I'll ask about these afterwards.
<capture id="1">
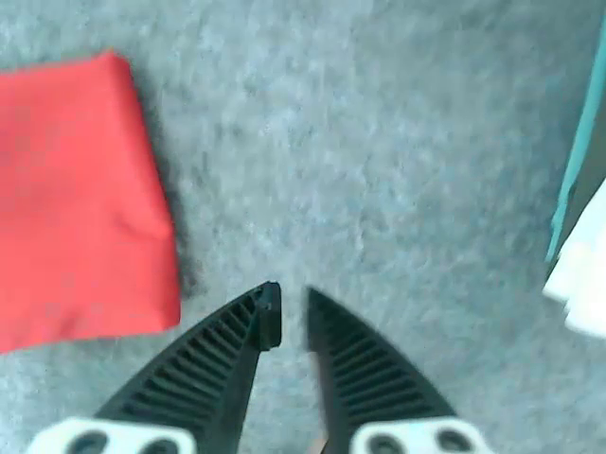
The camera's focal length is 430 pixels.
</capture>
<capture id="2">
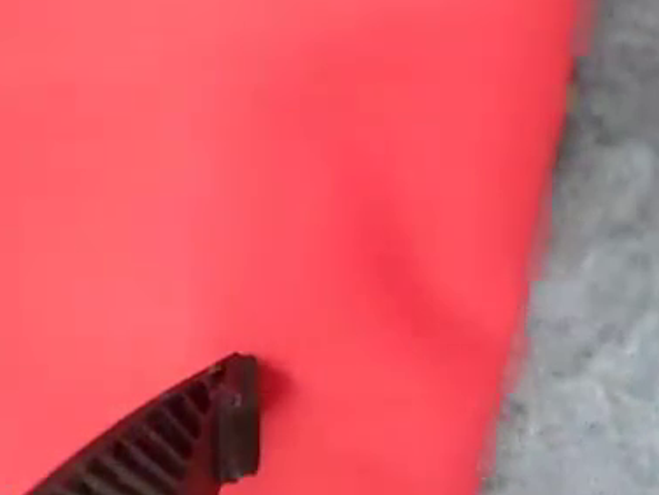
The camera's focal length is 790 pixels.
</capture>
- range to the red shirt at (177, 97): 0.124 m
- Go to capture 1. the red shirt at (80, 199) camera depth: 0.229 m
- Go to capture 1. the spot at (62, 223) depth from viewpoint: 0.232 m
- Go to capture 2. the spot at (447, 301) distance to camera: 0.143 m
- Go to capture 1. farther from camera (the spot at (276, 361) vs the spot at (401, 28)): the spot at (276, 361)
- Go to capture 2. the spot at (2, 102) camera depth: 0.126 m
